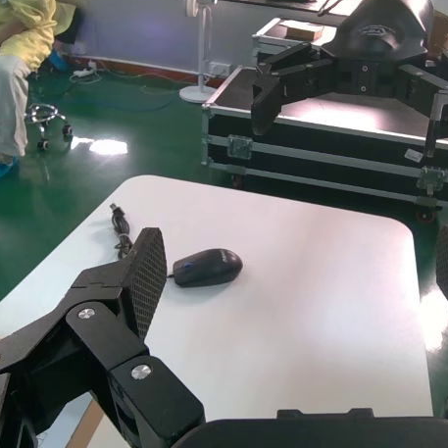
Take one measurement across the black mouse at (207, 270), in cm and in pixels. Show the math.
Actual size ≈ 5.1 cm
Opposite edges: (204, 251), (210, 285)
Apparent size = √((210 - 204)² + (285 - 251)²) = 35 px
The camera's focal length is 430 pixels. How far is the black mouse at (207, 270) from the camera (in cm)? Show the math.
Distance = focal length · actual size / apparent size = 430 · 5.1 / 35 = 62.7 cm
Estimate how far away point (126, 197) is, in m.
0.817
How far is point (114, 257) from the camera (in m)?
0.678
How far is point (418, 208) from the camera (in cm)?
215.6
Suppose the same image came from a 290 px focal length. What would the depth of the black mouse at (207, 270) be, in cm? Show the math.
Distance = focal length · actual size / apparent size = 290 · 5.1 / 35 = 42.3 cm
